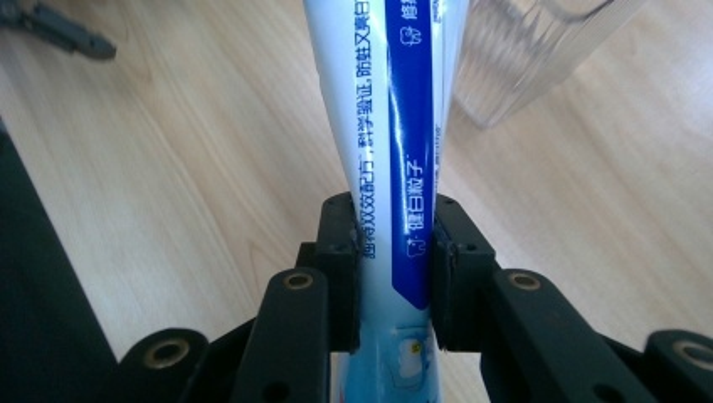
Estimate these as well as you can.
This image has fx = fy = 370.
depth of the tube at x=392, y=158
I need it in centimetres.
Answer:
~7.7 centimeters
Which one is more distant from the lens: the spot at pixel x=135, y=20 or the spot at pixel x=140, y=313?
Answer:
the spot at pixel x=135, y=20
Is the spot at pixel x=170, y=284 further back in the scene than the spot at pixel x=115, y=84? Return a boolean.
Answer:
false
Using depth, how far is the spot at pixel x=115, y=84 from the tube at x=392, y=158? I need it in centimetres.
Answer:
~26.3 centimeters
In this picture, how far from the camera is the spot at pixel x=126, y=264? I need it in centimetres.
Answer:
~22.5 centimeters
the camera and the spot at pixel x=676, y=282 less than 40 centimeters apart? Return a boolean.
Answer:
true
